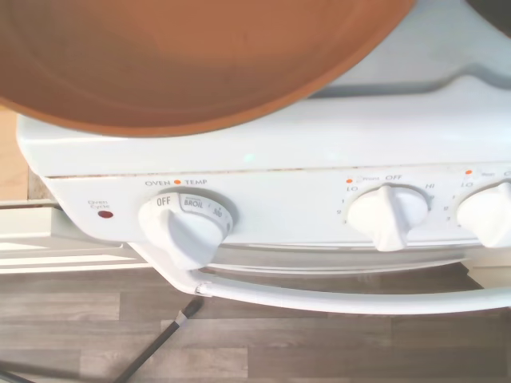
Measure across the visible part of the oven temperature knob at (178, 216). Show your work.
Actual size ≈ 5.5 cm
Edge pixels: (155, 197), (216, 249)
Size in pixels = sqrt((216 - 155)^2 + (249 - 197)^2) = 80 px
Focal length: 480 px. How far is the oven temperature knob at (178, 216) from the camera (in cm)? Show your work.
Distance = focal length * actual size / size in pixels = 480 * 5.5 / 80 = 33.0 cm
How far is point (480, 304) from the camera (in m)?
0.389
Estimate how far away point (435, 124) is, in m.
0.266
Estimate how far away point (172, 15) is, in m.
0.257
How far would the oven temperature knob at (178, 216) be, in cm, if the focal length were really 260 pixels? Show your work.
Distance = focal length * actual size / size in pixels = 260 * 5.5 / 80 = 17.9 cm
